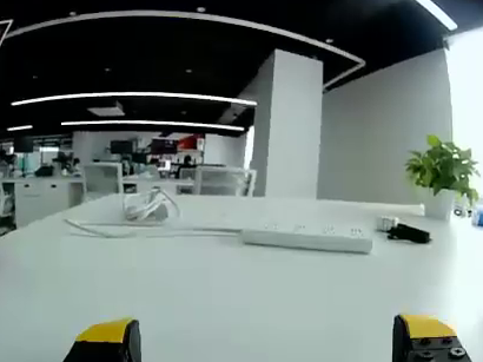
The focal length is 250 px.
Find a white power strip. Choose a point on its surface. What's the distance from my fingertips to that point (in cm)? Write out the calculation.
Where the fingertips would meet: at (255, 302), depth ≈ 12.4 cm
White power strip: at (324, 238), depth ≈ 36.2 cm
Forward = object depth - fingertip depth = 36.2 - 12.4 = 23.8 cm
Right of the fingertips ≈ 9.8 cm
Down from the fingertips ≈ -0.2 cm
Straight-line distance = sqrt(forward^2 + right^2 + down^2) = sqrt(23.8^2 + 9.8^2 + (-0.2)^2) = 25.7 cm
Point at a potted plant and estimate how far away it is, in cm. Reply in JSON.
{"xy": [442, 169], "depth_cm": 81.3}
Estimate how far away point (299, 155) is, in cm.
311.2
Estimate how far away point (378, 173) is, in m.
2.666
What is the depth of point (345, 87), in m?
3.092
